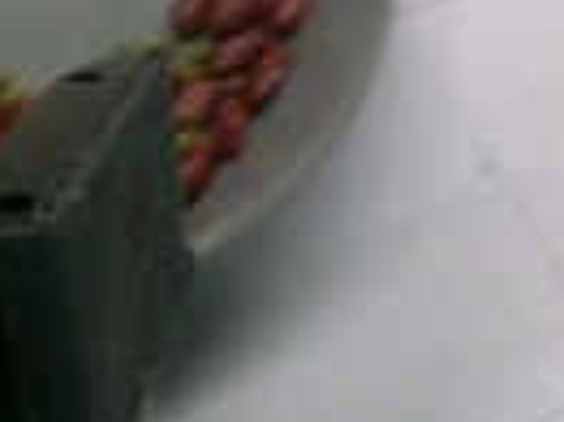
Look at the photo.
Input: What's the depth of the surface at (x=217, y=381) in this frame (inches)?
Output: 6.5 inches
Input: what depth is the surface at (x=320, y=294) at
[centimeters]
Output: 17.3 centimeters
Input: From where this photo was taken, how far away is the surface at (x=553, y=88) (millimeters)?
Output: 197 millimeters
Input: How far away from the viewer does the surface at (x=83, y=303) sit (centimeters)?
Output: 8.4 centimeters
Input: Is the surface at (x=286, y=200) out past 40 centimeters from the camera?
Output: no
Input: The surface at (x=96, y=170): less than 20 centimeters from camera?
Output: yes
